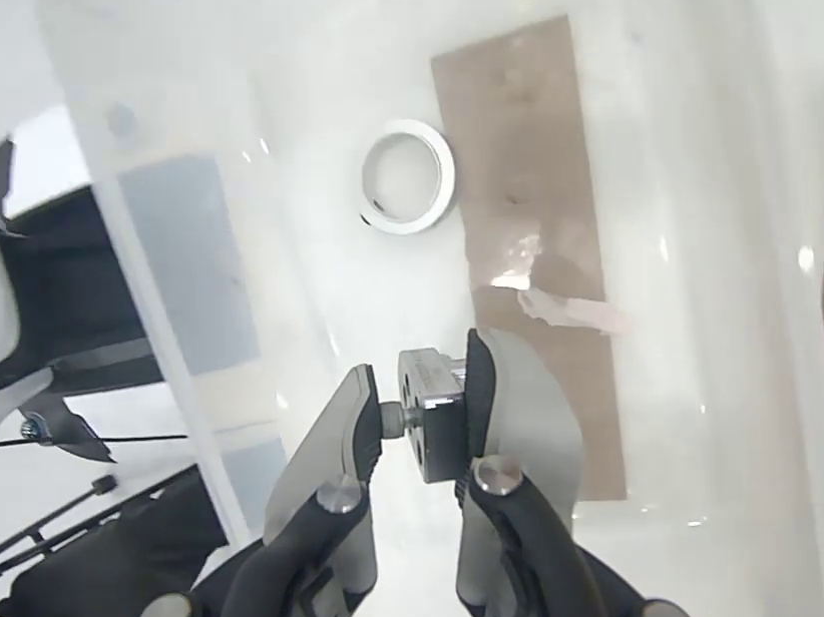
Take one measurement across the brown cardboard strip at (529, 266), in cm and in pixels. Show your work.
Real size ≈ 5.5 cm
Edges: (470, 275), (599, 257)
Size in pixels = sqrt((599 - 470)^2 + (275 - 257)^2) = 130 px
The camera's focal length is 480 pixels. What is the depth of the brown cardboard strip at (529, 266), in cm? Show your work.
Distance from the camera = focal length * real size / size in pixels = 480 * 5.5 / 130 = 20.3 cm
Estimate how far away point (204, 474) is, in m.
0.178
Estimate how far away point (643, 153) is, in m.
0.193
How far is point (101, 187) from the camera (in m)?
0.154
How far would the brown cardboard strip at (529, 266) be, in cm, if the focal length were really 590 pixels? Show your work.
Distance from the camera = focal length * real size / size in pixels = 590 * 5.5 / 130 = 25.0 cm
